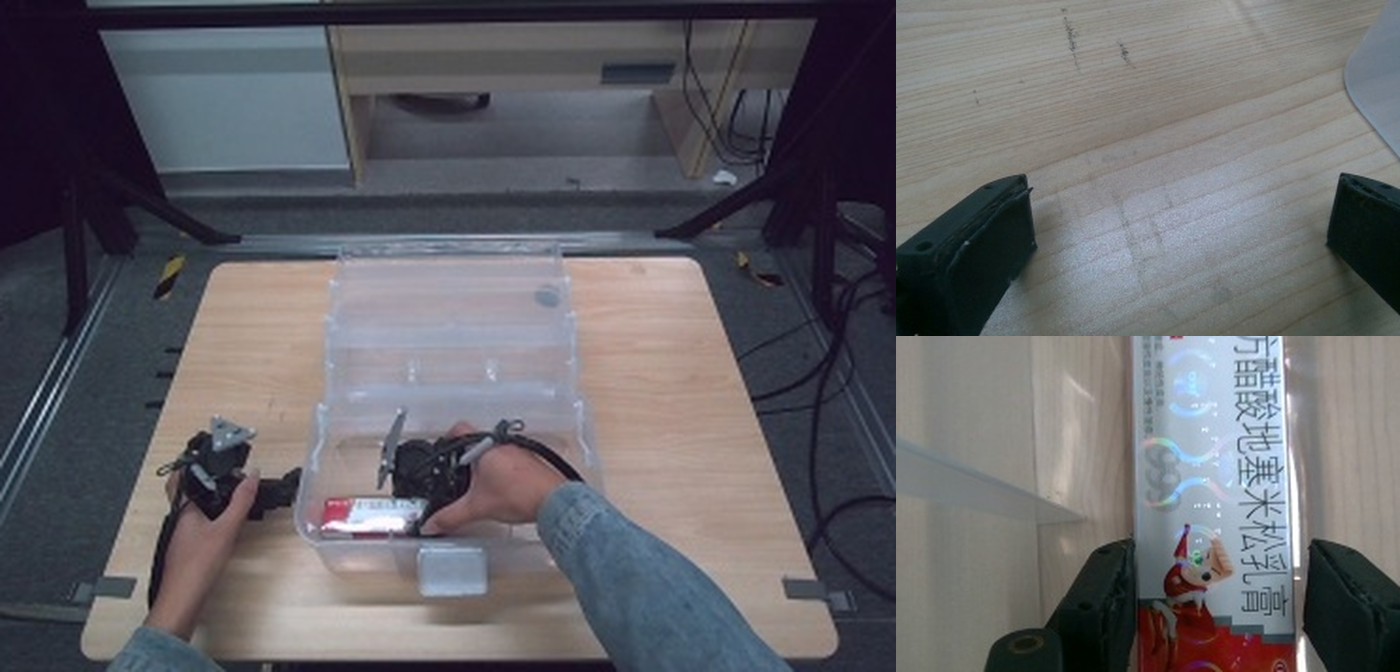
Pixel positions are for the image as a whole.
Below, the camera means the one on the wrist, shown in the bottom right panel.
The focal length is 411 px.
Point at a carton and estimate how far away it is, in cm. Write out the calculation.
Location: (1217, 508)
Opposite edges: (1136, 514), (1289, 512)
Size in the image = √((1289 − 1136)² + (514 − 512)²) = 153 px
Physical size ≈ 3.4 cm
Distance = focal length × physical size ÷ size in the image = 411 × 3.4 ÷ 153 = 9.1 cm
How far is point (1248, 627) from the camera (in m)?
0.093
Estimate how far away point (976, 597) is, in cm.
12.9
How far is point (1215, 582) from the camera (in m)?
0.090
